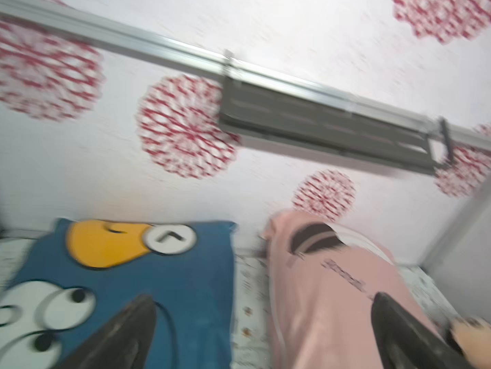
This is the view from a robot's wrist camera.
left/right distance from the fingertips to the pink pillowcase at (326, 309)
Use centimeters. I'd say 8.2 cm to the right.
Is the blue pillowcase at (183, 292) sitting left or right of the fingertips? Hmm, left.
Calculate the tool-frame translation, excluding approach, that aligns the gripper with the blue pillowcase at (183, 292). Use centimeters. It's 14.4 cm to the left and 22.8 cm down.
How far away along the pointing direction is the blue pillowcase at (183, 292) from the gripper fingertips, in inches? 7.1 in or so.
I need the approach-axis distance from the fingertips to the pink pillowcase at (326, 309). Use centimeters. 18.1 cm from the fingertips.
